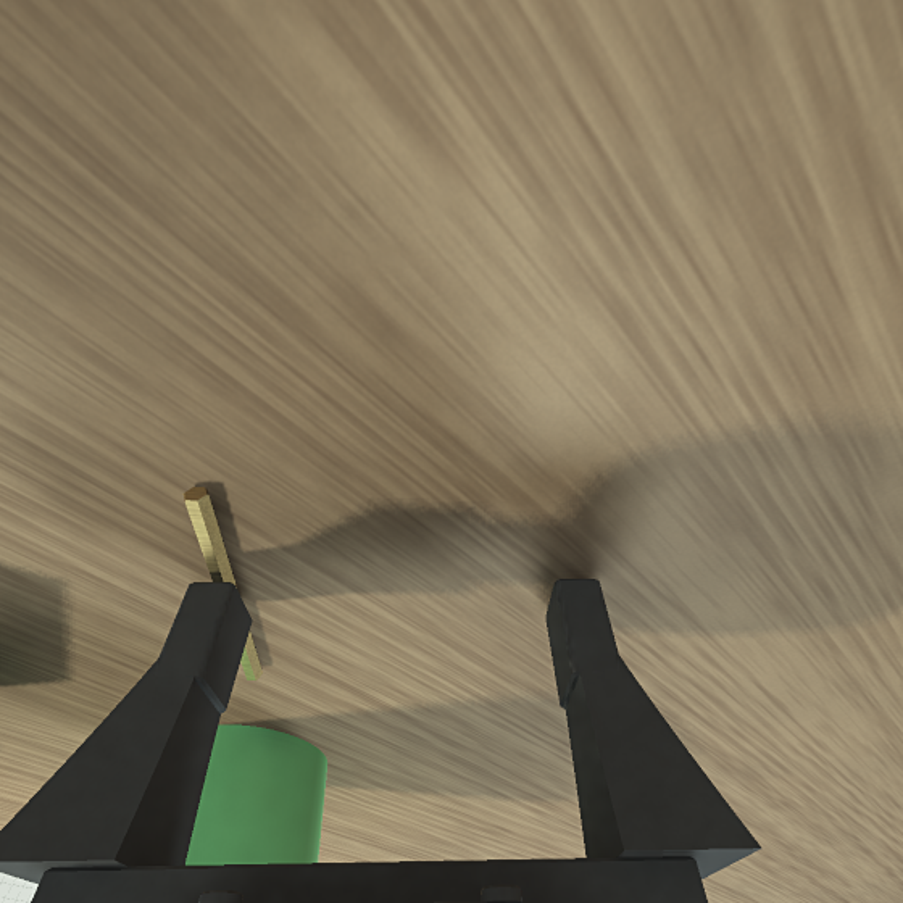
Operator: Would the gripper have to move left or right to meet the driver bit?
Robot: Left.
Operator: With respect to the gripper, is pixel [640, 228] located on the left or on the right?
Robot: That's right.
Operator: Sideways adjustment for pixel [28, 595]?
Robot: About 90 mm to the left, I think.
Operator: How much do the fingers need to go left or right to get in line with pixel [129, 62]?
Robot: It's 23 mm to the left.
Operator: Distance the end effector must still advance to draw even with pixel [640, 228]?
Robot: 5 mm along the approach axis.
